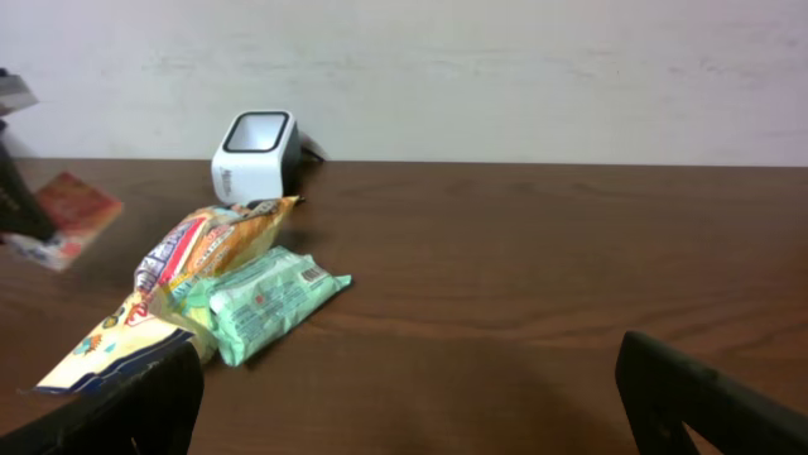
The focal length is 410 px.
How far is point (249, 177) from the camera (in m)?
0.486
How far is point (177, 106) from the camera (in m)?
0.607
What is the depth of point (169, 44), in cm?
56.1
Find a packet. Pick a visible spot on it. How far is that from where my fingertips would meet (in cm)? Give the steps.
Where the fingertips would meet: at (399, 376), depth ≈ 9.5 cm
Packet: at (259, 301), depth ≈ 30.8 cm
Forward = object depth - fingertip depth = 30.8 - 9.5 = 21.3 cm
Right of the fingertips ≈ -10.6 cm
Down from the fingertips ≈ 2.2 cm
Total distance = √(forward² + right² + down²) = √(21.3² + (-10.6)² + 2.2²) = 23.9 cm
